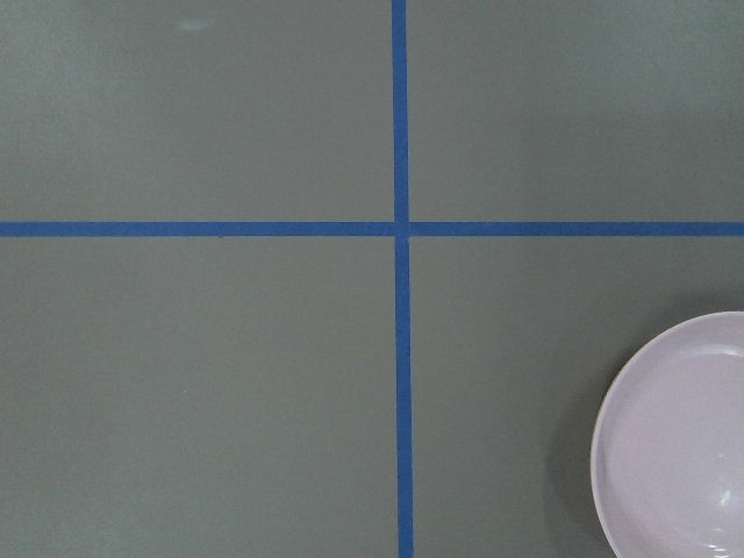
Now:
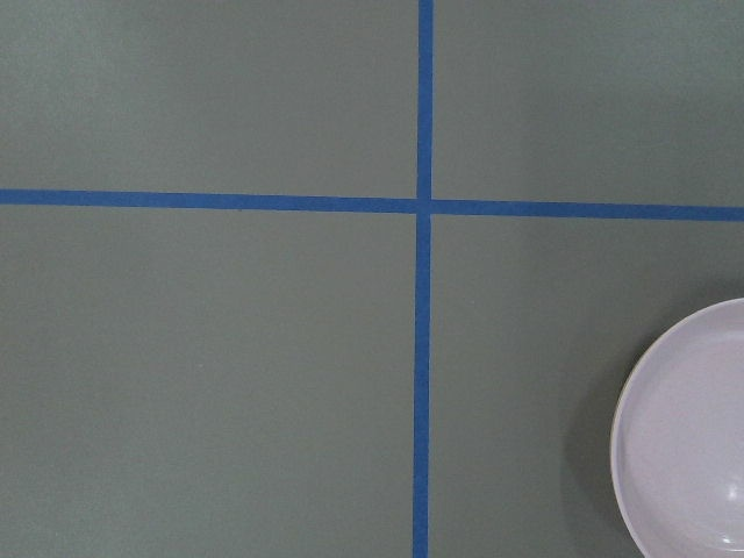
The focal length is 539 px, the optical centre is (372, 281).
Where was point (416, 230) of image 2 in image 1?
[395, 252]
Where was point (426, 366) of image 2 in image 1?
[408, 386]
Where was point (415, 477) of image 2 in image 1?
[400, 496]
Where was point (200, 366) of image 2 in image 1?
[185, 392]
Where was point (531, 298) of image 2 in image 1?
[510, 315]
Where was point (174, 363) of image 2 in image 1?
[159, 390]
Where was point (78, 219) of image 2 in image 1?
[61, 250]
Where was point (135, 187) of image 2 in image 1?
[117, 217]
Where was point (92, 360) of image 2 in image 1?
[78, 390]
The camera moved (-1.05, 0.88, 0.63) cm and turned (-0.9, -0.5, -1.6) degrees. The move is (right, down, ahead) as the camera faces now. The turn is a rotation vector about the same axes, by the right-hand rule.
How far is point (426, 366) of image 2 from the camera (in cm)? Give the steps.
Same point in image 1: (408, 386)
Lens distortion: small
Without the rotation = (408, 386) rotated by (0.9, 0.5, 1.6) degrees = (410, 378)
Disparity in x = 410 - 426 = -16 px
Pixels from centre = 410 - 372 = 38 px
Depth = (focal length × move right - pixels from centre × move ahead) / disparity = (539 × (-1.05) - 38 × 0.63) / (-16) = (-565.95 - 23.94) / (-16) = -589.89 / (-16) = 36.9 cm
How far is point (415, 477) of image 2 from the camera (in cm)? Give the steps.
Same point in image 1: (400, 496)
Lens distortion: small
Without the rotation = (400, 496) rotated by (0.9, 0.5, 1.6) degrees = (399, 487)
Disparity in x = 399 - 415 = -16 px
Pixels from centre = 399 - 372 = 27 px
Depth = (focal length × move right - pixels from centre × move ahead) / disparity = (539 × (-1.05) - 27 × 0.63) / (-16) = (-565.95 - 17.01) / (-16) = -582.96 / (-16) = 36.4 cm
